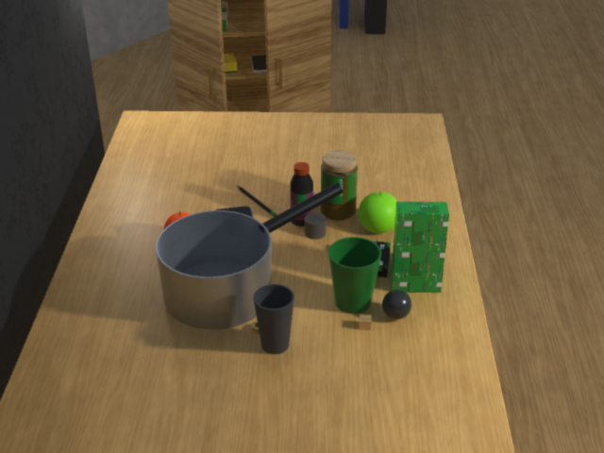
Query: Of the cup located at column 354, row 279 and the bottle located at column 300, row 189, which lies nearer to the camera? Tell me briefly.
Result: That's the cup.
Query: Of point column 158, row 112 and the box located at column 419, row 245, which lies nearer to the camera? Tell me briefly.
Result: That's the box located at column 419, row 245.
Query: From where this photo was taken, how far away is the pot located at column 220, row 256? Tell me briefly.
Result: That's 1.7 m.
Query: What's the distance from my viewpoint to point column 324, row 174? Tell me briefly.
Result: 1.7 m or so.
